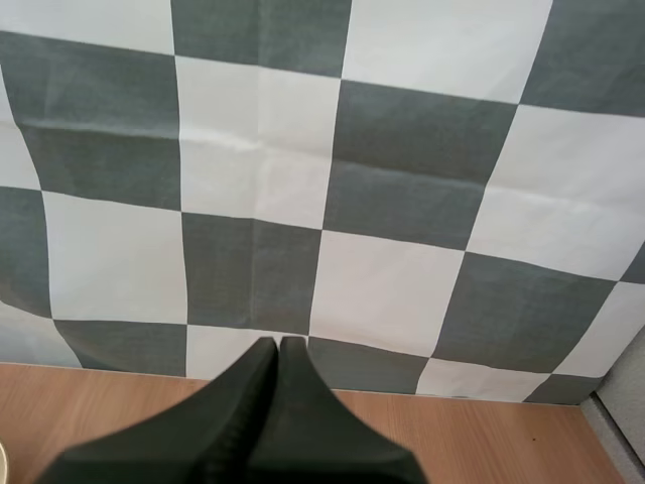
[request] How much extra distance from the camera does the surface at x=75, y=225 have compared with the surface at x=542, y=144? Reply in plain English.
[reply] My estimate is 71 mm.
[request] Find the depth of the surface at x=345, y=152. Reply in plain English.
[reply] Around 376 mm.
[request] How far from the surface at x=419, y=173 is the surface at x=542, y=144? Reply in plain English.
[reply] Roughly 113 mm.
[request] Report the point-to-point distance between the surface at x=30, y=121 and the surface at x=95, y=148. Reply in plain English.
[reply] It's about 61 mm.
